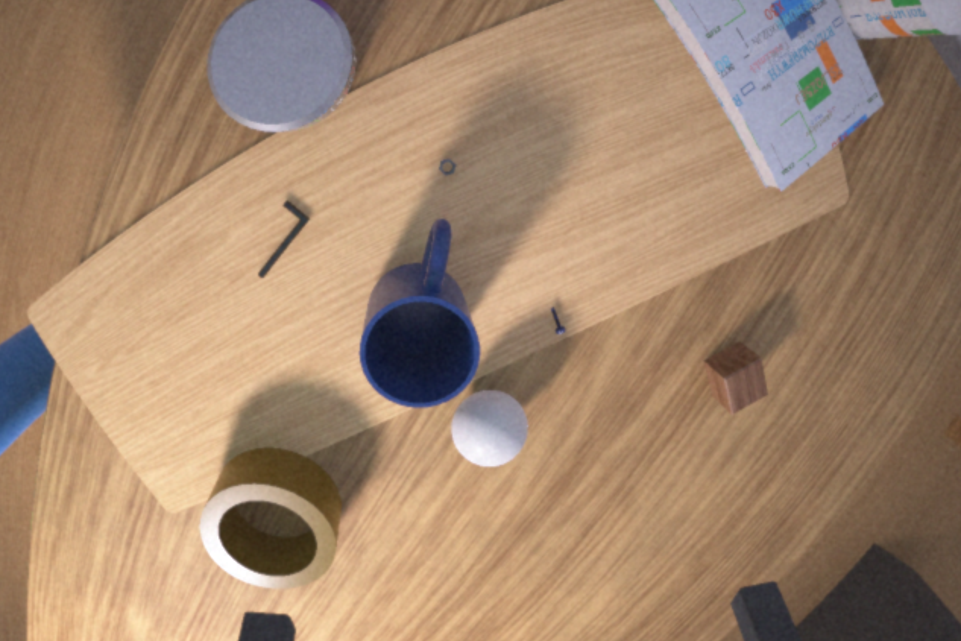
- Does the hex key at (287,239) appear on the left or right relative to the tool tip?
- left
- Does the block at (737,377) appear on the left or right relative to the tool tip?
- right
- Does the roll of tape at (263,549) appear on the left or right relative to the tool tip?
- left
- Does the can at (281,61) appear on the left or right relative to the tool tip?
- left
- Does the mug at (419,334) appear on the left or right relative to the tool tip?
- left
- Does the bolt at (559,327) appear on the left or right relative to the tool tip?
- right
